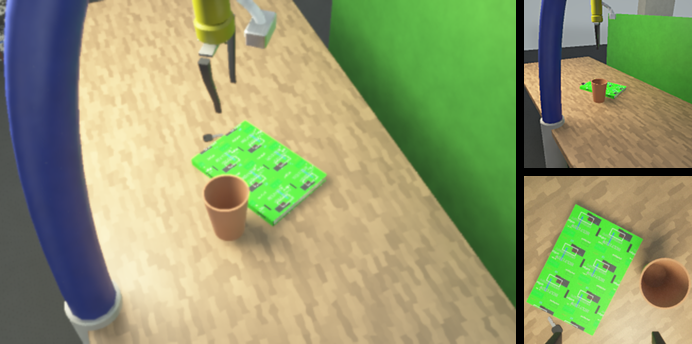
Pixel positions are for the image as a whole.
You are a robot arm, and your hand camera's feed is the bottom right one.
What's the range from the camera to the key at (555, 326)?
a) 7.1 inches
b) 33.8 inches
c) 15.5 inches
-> c
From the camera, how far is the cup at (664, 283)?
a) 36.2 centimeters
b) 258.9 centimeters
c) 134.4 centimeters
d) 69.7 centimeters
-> a
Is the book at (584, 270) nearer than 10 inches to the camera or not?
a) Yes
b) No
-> b
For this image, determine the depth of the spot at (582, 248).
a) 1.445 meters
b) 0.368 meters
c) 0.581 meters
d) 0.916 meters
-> b
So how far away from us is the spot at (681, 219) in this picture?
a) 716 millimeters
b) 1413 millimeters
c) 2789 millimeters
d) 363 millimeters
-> d
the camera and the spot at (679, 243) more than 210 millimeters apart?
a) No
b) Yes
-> b
